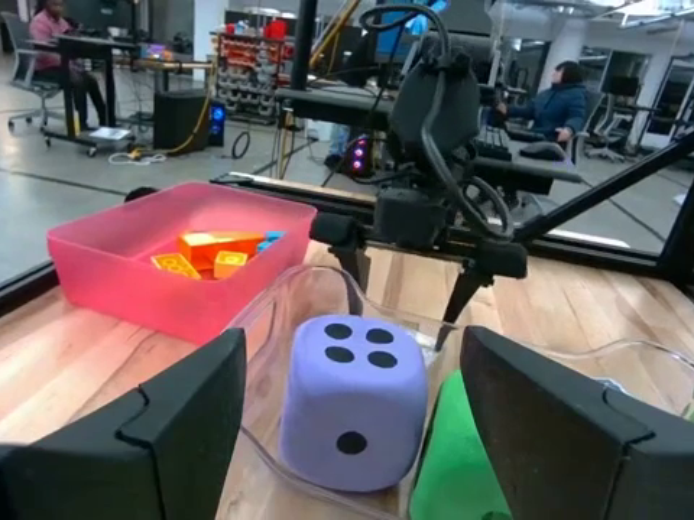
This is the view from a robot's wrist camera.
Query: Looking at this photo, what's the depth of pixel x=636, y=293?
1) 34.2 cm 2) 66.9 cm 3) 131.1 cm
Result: 2)
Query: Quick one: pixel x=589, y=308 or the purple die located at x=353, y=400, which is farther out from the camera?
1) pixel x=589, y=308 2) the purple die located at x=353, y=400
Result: 1)
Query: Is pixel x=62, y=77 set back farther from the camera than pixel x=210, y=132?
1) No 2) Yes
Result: 1)
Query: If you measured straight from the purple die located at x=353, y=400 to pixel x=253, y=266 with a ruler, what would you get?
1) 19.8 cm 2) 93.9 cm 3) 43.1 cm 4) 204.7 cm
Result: 1)
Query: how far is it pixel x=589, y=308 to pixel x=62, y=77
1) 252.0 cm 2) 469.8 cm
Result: 2)
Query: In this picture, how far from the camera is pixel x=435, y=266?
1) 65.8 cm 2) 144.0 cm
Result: 1)
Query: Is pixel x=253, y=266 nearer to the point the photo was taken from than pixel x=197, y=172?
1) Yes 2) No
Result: 1)
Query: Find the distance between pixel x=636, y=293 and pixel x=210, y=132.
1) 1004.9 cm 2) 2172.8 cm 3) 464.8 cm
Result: 3)
